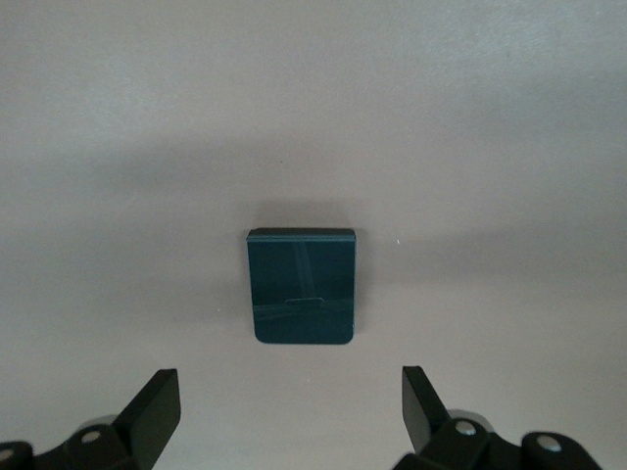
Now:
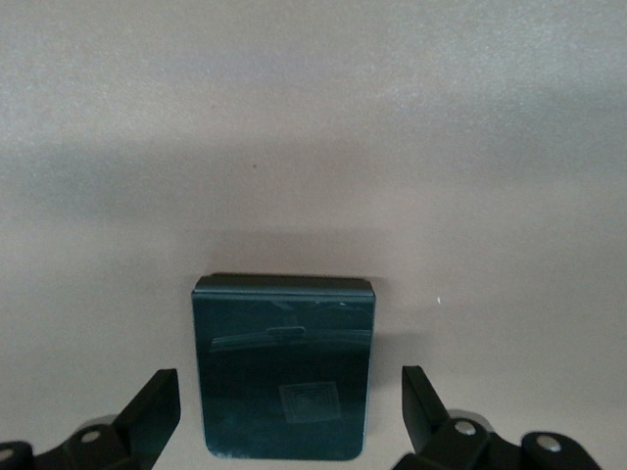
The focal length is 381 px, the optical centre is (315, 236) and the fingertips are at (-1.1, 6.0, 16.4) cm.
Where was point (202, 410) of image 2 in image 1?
[253, 314]
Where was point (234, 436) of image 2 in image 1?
[272, 330]
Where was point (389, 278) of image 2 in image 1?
[365, 227]
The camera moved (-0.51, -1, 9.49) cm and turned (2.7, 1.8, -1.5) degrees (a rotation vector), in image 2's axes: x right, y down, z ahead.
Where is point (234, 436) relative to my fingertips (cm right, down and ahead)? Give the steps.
In image 1: (272, 330)
Lens distortion: small
Without the rotation = (272, 330) rotated by (-2.7, -1.8, 1.5) degrees = (256, 348)
Shift in y = 348 − 436 = -88 px
Pixels from centre = 348 − 236 = 112 px
Depth = (focal length × move down − pixels from centre × move ahead) / shift = (381 × (-1) − 112 × 9.49) / (-88) = (-381 − 1062.88) / (-88) = -1443.88 / (-88) = 16.4 cm
Right of the camera = (x − centre x) × depth / focal length = (234 − 315) × 16.4 / 381 = -3.5 cm
Down from the camera = (y − centre y) × depth / focal length = (436 − 236) × 16.4 / 381 = 8.6 cm
Offset = (right, down, depth) − fingertips = (-3.5, 8.6, 16.4) − (-1.1, 6.0, 16.4) = (-2.4, 2.6, 0.0) cm
Between the fingers? no
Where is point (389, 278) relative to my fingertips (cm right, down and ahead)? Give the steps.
In image 1: (365, 227)
Lens distortion: small
Without the rotation = (365, 227) rotated by (-2.7, -1.8, 1.5) degrees = (353, 246)
Shift in x = 353 − 389 = -36 px
Pixels from centre = 353 − 315 = 38 px
Depth = (focal length × move right − pixels from centre × move ahead) / shift = (381 × (-0.51) − 38 × 9.49) / (-36) = (-194.31 − 360.62) / (-36) = -554.93 / (-36) = 15.4 cm
Right of the camera = (x − centre x) × depth / focal length = (389 − 315) × 15.4 / 381 = 3.0 cm
Down from the camera = (y − centre y) × depth / focal length = (278 − 236) × 15.4 / 381 = 1.7 cm
Offset = (right, down, depth) − fingertips = (3.0, 1.7, 15.4) − (-1.1, 6.0, 16.4) = (4.1, -4.3, -1.0) cm
Between the fingers? no
